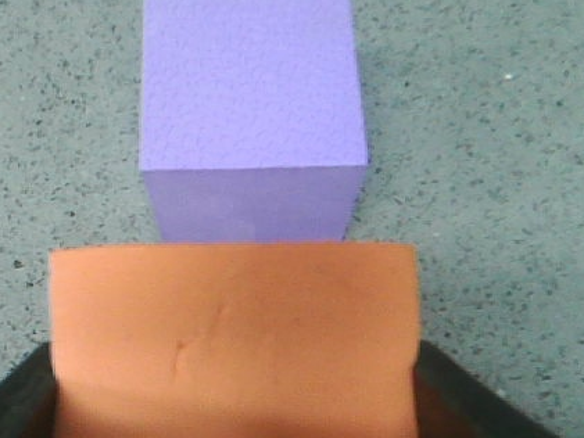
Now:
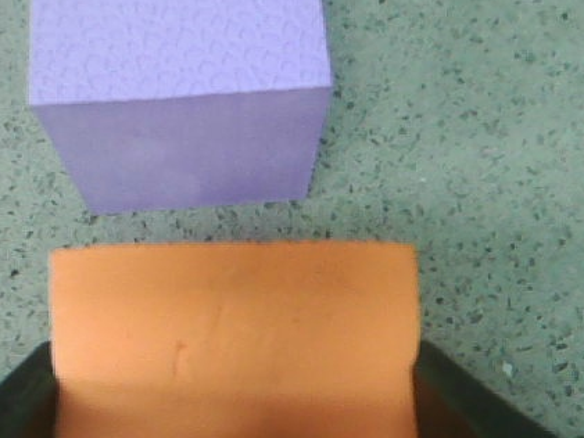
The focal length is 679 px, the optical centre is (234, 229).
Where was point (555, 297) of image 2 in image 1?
[542, 337]
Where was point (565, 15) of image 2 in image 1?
[560, 103]
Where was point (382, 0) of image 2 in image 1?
[407, 84]
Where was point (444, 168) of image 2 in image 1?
[454, 226]
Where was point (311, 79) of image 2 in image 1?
[352, 159]
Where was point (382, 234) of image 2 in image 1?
hidden
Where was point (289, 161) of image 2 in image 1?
[329, 216]
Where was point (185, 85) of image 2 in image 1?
[256, 159]
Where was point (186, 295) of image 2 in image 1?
moved
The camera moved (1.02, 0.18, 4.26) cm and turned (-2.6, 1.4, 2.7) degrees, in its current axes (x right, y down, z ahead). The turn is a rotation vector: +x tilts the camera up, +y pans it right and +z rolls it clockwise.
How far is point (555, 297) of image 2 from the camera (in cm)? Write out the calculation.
In image 1: (542, 337)
Lens distortion: small
Without the rotation = (542, 337) rotated by (2.6, -1.4, -2.7) degrees = (524, 291)
Disparity in x = 524 - 555 = -31 px
Pixels from centre = 524 - 234 = 290 px
Depth = (focal length * move right - pixels from centre * move ahead) / disparity = (679 * 1.02 - 290 * 4.26) / (-31) = (692.58 - 1235.4) / (-31) = -542.82 / (-31) = 17.5 cm
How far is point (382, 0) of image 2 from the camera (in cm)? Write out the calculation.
In image 1: (407, 84)
Lens distortion: small
Without the rotation = (407, 84) rotated by (2.6, -1.4, -2.7) degrees = (383, 45)
Disparity in y = 45 - 0 = 45 px
Pixels from centre = 45 - 229 = -184 px
Depth = (focal length * move down - pixels from centre * move ahead) / disparity = (679 * 0.18 - (-184) * 4.26) / 45 = (122.22 - (-783.84)) / 45 = 906.06 / 45 = 20.1 cm
